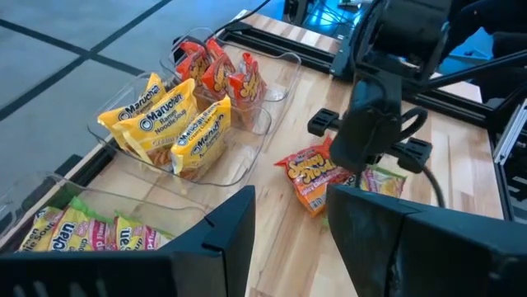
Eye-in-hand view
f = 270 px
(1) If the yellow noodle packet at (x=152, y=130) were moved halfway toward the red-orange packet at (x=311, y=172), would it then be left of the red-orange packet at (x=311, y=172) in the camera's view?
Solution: Yes.
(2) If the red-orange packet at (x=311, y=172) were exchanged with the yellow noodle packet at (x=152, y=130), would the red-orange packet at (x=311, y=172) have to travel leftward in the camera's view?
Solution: Yes.
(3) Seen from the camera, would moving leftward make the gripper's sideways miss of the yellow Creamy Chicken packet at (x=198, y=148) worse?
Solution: No.
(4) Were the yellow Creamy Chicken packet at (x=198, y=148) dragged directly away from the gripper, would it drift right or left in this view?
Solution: Left.
